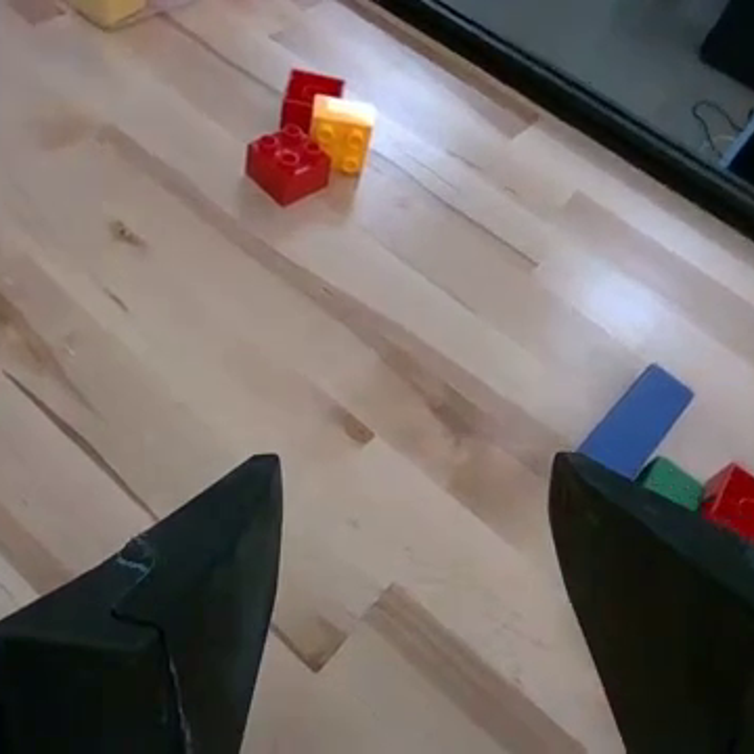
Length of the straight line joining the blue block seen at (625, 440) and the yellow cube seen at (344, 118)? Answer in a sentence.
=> My estimate is 0.21 meters.
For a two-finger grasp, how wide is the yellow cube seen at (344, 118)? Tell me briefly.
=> Something like 0.03 meters.
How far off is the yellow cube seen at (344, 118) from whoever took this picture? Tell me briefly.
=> 0.35 meters or so.
